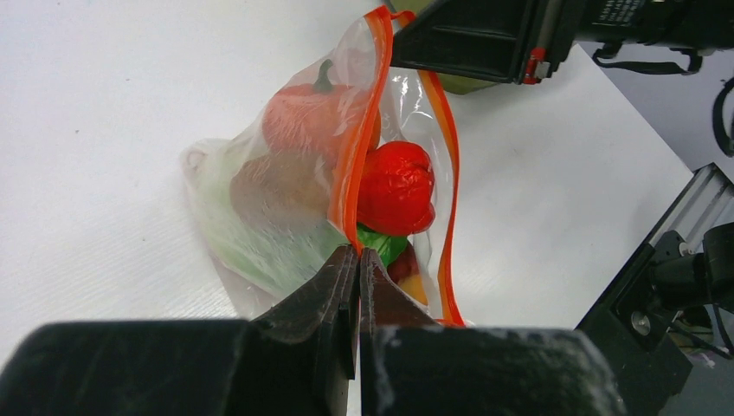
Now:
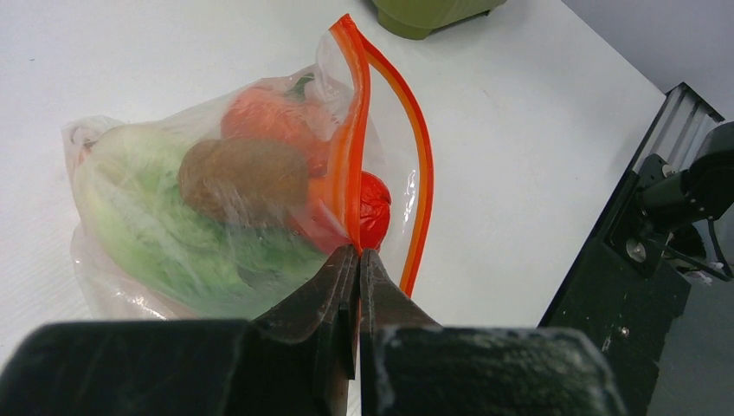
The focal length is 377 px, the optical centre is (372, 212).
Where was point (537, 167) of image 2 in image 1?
[555, 228]
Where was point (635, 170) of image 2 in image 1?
[652, 243]
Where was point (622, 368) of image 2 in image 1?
out of view
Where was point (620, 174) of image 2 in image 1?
[636, 245]
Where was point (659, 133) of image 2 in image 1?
[681, 209]
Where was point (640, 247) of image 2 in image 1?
[646, 320]
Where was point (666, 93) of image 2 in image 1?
[695, 171]
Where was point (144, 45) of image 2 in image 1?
[218, 75]
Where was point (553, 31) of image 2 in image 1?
[589, 98]
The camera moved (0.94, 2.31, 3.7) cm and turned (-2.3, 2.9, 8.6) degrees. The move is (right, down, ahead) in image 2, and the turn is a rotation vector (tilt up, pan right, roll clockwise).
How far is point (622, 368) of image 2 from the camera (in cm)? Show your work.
Same point in image 1: out of view, so can't triangulate
Depth ≈ 39.0 cm
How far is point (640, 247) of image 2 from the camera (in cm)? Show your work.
Same point in image 1: (646, 320)
Lens distortion: small
Without the rotation = (646, 320) rotated by (2.3, -2.9, -8.6) degrees = (627, 262)
Disparity in y = 262 − 247 = 15 px
Pixels from centre = 262 − 212 = 50 px
Depth = (focal length × move down − pixels from centre × move ahead) / disparity = (377 × 2.31 − 50 × 3.7) / 15 = (870.87 − 185) / 15 = 685.87 / 15 = 45.7 cm
